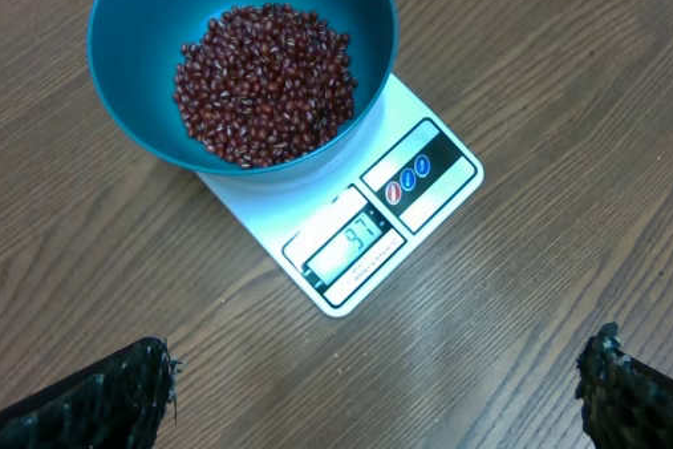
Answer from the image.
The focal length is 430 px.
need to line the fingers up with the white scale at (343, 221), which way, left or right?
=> Left.
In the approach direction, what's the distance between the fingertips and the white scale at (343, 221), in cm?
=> 19.3 cm.
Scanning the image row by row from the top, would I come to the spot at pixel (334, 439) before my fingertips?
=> No.
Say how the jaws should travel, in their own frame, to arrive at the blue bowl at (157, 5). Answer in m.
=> 0.140 m left, 0.070 m up, 0.227 m forward.
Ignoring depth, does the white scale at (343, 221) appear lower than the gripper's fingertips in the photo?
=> No.
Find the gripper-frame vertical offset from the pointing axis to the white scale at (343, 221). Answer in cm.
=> 6.4 cm down.
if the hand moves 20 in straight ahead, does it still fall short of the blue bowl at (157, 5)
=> No.
